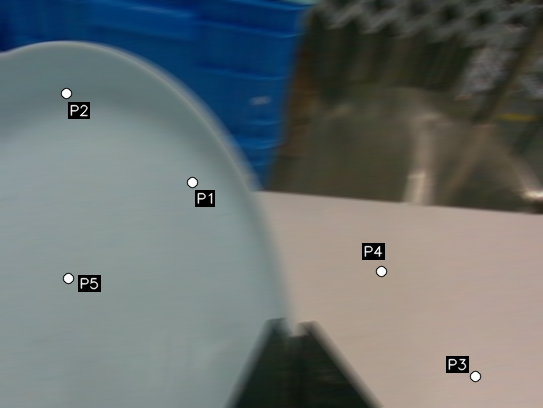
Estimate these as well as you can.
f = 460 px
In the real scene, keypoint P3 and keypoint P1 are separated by 390 millimeters, point to point.
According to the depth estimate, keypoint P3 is 413 millimeters from the camera.
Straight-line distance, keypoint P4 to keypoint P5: 401 millimeters.
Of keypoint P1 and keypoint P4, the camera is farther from keypoint P4.
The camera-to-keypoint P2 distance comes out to 141 millimeters.
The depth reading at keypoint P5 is 139 millimeters.
